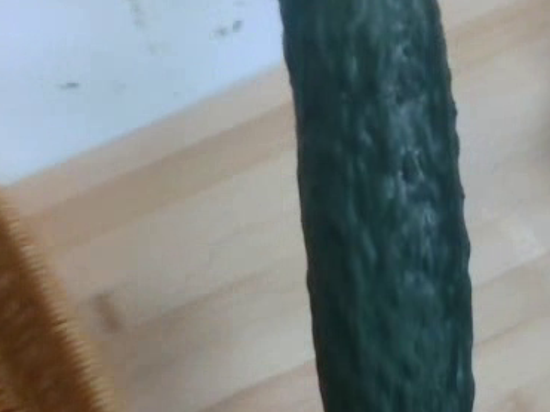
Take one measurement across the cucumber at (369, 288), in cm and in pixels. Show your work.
Physical size ≈ 2.8 cm
Edge pixels: (310, 295), (469, 278)
Apparent size = sqrt((469 - 310)^2 + (295 - 278)^2) = 160 px
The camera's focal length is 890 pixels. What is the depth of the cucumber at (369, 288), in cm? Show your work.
Distance = focal length * physical size / apparent size = 890 * 2.8 / 160 = 15.6 cm
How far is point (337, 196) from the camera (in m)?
0.156
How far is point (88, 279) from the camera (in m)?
0.411
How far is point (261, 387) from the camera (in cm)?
39.1
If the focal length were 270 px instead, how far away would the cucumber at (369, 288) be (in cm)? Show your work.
Distance = focal length * physical size / apparent size = 270 * 2.8 / 160 = 4.7 cm
